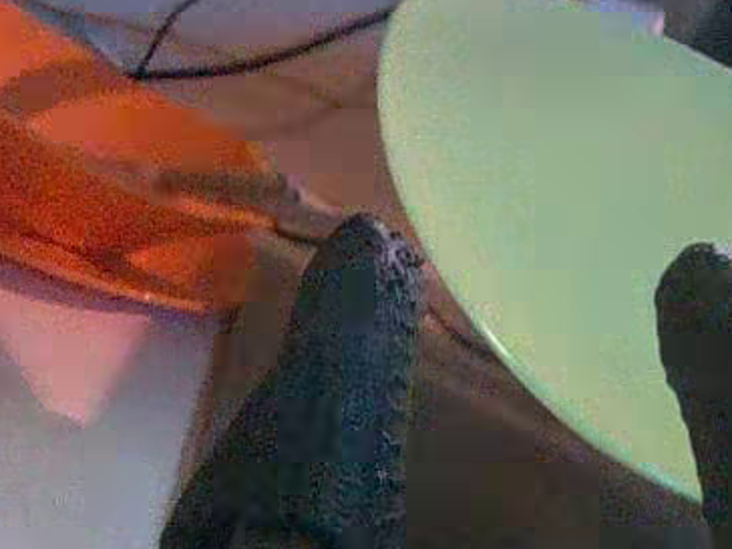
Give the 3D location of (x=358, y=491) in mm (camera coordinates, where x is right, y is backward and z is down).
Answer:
(0, -66, 17)

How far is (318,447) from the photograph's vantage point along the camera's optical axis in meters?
0.067

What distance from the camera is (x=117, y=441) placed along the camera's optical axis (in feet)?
0.941

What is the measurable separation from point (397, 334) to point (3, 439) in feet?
0.668

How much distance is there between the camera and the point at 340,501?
0.065 m

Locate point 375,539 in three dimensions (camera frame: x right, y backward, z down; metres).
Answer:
(0.001, -0.066, 0.021)

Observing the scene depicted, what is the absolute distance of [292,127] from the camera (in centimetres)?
56.6

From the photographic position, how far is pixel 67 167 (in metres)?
0.315

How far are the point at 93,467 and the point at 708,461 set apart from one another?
0.222 meters

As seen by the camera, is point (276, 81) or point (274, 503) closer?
point (274, 503)

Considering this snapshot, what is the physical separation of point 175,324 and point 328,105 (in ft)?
0.745

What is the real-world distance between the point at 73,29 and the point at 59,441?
342mm

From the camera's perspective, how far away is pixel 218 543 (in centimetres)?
6.4

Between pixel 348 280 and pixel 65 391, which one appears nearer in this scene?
pixel 348 280

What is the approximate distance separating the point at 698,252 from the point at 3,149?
0.940 feet

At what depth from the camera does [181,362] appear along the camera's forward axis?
1.193ft

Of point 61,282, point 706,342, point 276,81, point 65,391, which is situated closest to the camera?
point 706,342

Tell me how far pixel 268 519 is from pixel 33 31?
1.394 ft

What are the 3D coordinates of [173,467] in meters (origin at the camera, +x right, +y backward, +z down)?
(-0.065, -0.294, 0.067)

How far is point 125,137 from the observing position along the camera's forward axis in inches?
17.82

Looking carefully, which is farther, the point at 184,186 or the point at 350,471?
the point at 184,186

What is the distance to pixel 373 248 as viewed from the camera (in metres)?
0.094

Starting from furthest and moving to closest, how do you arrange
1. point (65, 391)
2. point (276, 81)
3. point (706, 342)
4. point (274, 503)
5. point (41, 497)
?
point (276, 81)
point (65, 391)
point (41, 497)
point (706, 342)
point (274, 503)
